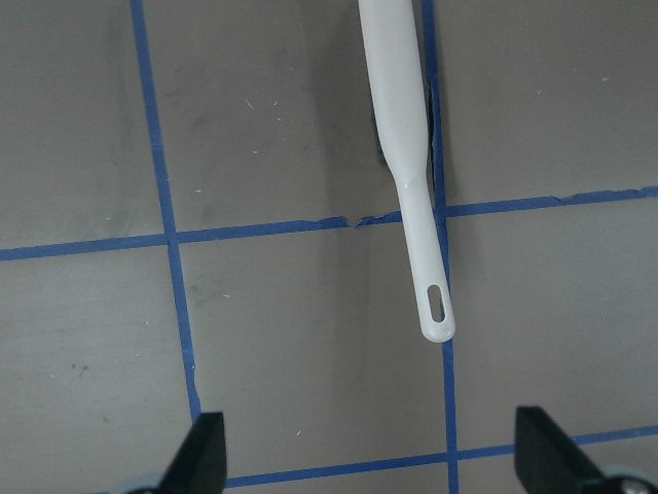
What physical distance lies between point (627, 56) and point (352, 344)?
34.8 centimetres

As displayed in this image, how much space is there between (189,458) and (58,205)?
1.169ft

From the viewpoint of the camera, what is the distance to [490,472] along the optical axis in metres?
0.471

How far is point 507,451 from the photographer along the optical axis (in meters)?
0.468

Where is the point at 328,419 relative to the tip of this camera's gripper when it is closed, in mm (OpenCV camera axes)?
(-14, 103, 290)

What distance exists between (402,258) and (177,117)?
0.745 feet

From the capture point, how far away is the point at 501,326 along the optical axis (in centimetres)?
44.4

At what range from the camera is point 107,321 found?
0.422 metres

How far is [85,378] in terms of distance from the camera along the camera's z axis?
429 millimetres

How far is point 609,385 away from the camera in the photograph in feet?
1.516

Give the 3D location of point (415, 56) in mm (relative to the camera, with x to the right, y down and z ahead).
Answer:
(63, -141, 349)

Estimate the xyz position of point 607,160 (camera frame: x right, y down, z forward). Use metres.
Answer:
(0.246, -0.079, 0.423)

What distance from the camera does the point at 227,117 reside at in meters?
0.399

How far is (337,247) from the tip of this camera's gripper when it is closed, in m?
0.269

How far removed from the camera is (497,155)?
16.39 inches

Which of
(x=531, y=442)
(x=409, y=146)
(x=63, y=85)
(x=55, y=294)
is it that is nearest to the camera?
(x=531, y=442)

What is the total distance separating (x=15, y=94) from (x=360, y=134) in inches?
11.14

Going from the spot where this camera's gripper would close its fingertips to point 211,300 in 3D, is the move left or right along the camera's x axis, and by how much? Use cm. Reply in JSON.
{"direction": "left", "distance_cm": 11.8}

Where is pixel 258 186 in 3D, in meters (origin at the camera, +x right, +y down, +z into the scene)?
(-0.062, -0.053, 0.410)

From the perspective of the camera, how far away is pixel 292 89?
0.398 metres

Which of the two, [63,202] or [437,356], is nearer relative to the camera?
[63,202]

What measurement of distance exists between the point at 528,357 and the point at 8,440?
489 mm

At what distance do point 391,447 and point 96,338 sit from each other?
0.956 feet

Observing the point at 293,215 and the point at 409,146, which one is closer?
the point at 409,146

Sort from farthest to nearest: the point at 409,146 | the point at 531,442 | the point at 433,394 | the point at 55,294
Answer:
the point at 433,394 > the point at 55,294 > the point at 409,146 > the point at 531,442

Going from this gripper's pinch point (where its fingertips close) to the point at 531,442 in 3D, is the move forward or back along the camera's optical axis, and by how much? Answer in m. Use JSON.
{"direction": "back", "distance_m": 0.027}

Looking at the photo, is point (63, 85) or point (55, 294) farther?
point (55, 294)
